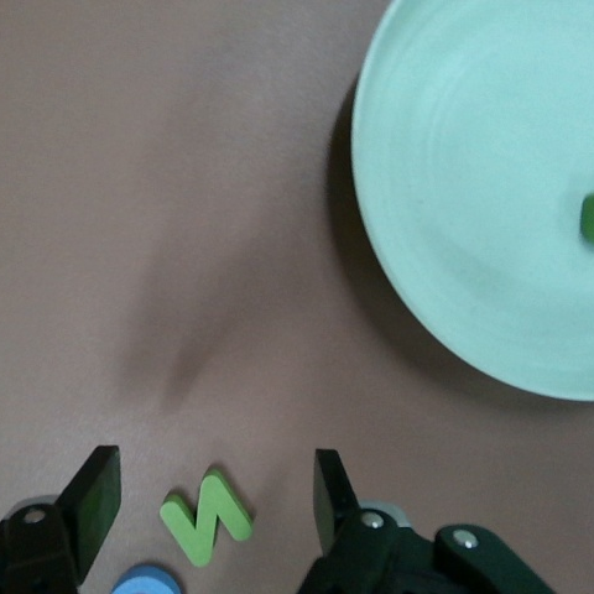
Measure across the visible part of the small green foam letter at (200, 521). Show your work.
Actual size ≈ 3.2 cm
Edges: (175, 537), (238, 498)
Size in pixels = √((238 − 175)² + (537 − 498)²) = 74 px
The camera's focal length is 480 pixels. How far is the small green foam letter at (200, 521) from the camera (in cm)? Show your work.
Depth = focal length × actual size ÷ size in pixels = 480 × 3.2 ÷ 74 = 20.8 cm
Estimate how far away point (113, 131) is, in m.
0.207
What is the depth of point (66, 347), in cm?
20.7
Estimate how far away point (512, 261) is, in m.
0.214
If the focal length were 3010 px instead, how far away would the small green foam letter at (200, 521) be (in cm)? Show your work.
Depth = focal length × actual size ÷ size in pixels = 3010 × 3.2 ÷ 74 = 130.2 cm
